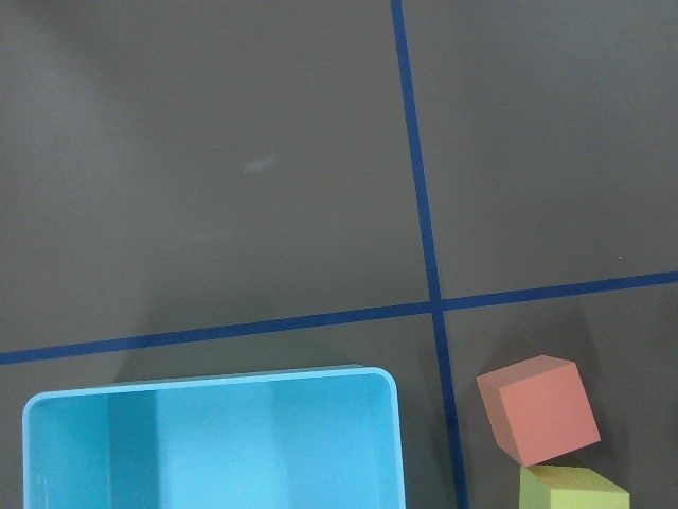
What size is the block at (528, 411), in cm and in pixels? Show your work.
Physical size ≈ 7.7 cm
Opposite edges: (491, 424), (585, 393)
Size in the image = √((585 − 491)² + (424 − 393)²) = 99 px
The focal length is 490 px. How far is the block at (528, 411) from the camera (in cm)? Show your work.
Depth = focal length × physical size / size in the image = 490 × 7.7 / 99 = 38.1 cm
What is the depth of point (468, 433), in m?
0.421
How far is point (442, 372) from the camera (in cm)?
42.5
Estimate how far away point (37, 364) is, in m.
0.416
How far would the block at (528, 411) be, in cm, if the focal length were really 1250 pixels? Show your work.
Depth = focal length × physical size / size in the image = 1250 × 7.7 / 99 = 97.2 cm
